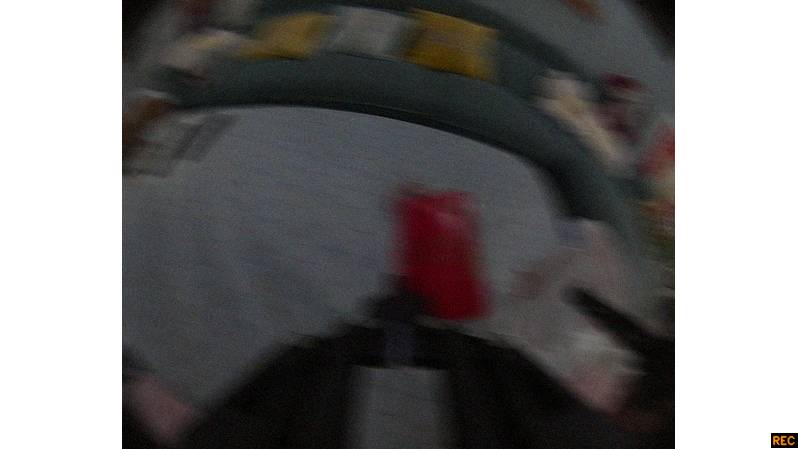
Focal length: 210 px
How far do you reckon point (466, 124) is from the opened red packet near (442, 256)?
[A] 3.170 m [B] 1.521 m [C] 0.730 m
[C]
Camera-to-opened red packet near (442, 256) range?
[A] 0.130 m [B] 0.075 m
[A]
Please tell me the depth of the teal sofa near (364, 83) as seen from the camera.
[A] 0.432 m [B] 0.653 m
[B]
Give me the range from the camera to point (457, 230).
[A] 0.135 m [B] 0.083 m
[A]
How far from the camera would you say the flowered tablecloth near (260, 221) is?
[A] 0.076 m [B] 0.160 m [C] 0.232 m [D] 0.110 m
[C]
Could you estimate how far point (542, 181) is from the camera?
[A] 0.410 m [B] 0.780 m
[A]
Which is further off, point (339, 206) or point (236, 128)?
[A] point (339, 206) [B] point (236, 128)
[B]
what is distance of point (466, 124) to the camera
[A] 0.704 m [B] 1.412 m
[A]
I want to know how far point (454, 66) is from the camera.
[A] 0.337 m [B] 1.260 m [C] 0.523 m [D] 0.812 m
[D]
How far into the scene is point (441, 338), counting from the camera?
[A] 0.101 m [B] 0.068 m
[B]
